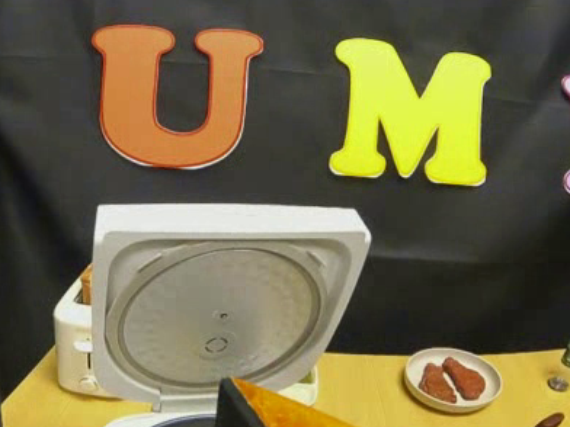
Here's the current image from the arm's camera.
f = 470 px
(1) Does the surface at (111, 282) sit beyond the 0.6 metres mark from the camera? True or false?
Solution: false
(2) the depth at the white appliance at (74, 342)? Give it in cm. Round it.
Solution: 54 centimetres
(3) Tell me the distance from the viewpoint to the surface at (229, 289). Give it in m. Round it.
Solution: 0.38 metres
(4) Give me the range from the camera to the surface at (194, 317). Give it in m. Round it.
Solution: 0.38 metres
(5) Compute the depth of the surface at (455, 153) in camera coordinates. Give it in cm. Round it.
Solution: 90 centimetres
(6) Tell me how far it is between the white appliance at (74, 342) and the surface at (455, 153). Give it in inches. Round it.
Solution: 31 inches
